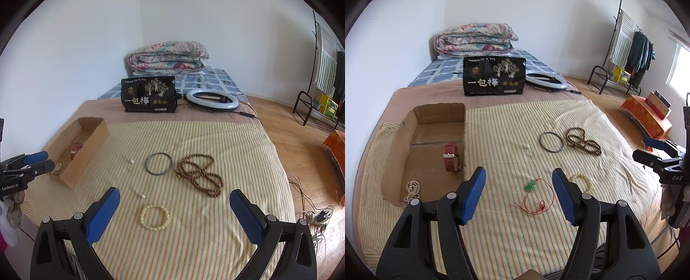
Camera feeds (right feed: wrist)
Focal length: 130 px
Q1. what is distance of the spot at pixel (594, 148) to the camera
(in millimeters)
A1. 358 millimeters or so.

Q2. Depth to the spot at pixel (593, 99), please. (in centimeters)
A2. Around 144.3 centimeters.

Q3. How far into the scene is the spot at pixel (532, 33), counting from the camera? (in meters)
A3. The depth is 1.323 meters.

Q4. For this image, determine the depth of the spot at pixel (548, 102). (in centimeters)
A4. That's 49.0 centimeters.

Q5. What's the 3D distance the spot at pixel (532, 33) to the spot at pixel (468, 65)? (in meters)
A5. Around 1.443 meters.

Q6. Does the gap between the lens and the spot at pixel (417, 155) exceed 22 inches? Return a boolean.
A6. false

